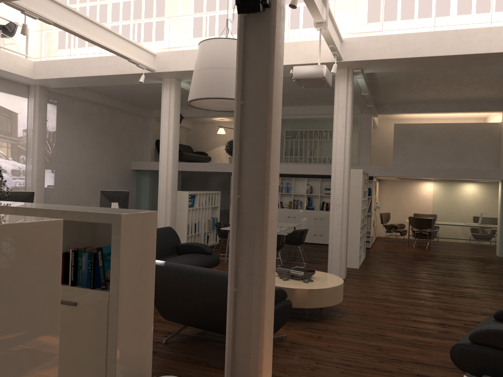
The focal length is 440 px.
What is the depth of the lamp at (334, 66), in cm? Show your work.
Edges: (336, 57), (331, 73)
Physical size ~ 34.6 cm
Apparent size = sqrt((336 - 331)**2 + (73 - 57)**2) = 17 px
Depth = focal length * physical size / apparent size = 440 * 34.6 / 17 = 895.5 cm
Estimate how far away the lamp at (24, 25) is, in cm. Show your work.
Edges: (25, 15), (24, 35)
Physical size ~ 34.9 cm
Apparent size = sqrt((25 - 24)**2 + (35 - 15)**2) = 20 px
Depth = focal length * physical size / apparent size = 440 * 34.9 / 20 = 767.8 cm
